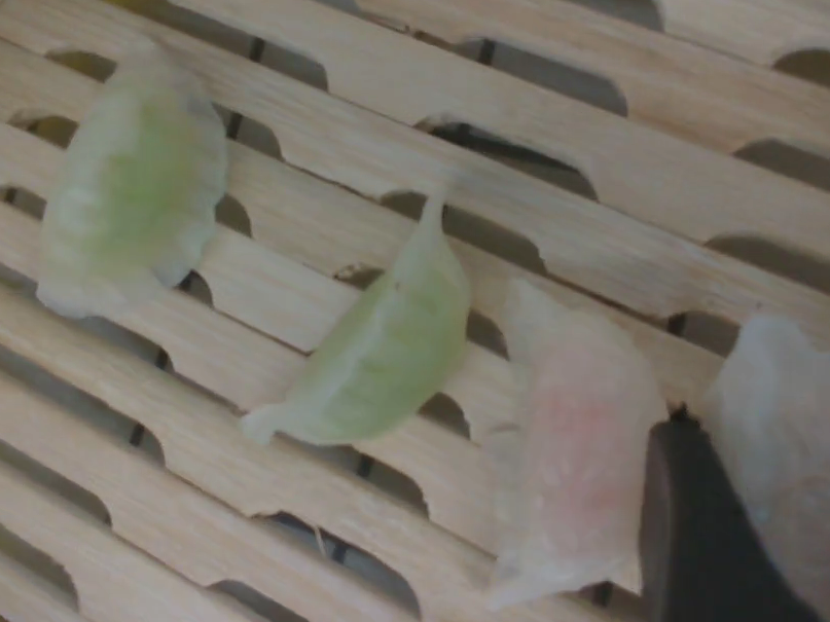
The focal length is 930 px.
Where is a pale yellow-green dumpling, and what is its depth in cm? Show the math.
Location: (129, 227)
Endpoints: (96, 313), (185, 68)
Span in pixels = √((185 - 96)² + (313 - 68)²) = 261 px
Real span ≈ 4.6 cm
Depth = focal length · real span / span in pixels = 930 · 4.6 / 261 = 16.4 cm
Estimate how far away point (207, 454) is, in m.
0.157
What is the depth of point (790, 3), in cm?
14.3
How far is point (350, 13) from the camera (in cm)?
16.1
